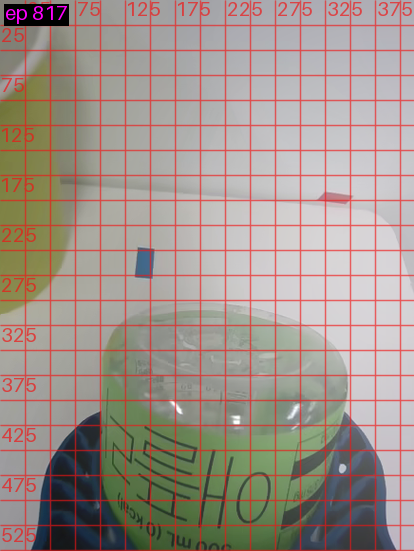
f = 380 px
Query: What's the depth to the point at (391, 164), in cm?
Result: 45.1 centimeters
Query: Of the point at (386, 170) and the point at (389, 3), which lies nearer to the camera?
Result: The point at (389, 3)
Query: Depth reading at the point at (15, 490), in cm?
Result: 29.0 centimeters
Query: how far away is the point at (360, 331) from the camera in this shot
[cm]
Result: 42.2 centimeters
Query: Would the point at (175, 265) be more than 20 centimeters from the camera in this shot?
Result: Yes
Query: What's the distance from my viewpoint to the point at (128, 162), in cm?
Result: 42.9 centimeters
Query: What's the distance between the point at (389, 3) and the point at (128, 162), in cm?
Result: 28.1 centimeters
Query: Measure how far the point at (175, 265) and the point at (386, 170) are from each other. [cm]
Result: 28.6 centimeters
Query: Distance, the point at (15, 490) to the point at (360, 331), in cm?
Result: 36.9 centimeters
